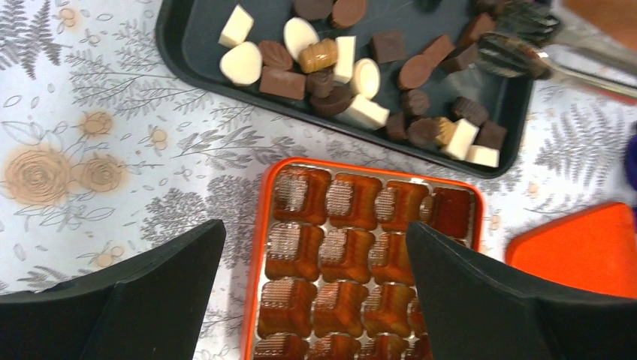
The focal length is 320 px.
Question: Of the two, the orange lid and the chocolate at pixel (387, 43), which one is farther back?
Answer: orange lid

Question: What's the minimum gripper opening that fits around the chocolate at pixel (387, 43), in millimeters? Roughly is fine. Leave out the unit.
Answer: 30

Question: Depth reading at the shallow black plastic tray, in millimeters? Roughly is fine. Leave out the unit.
Answer: 261

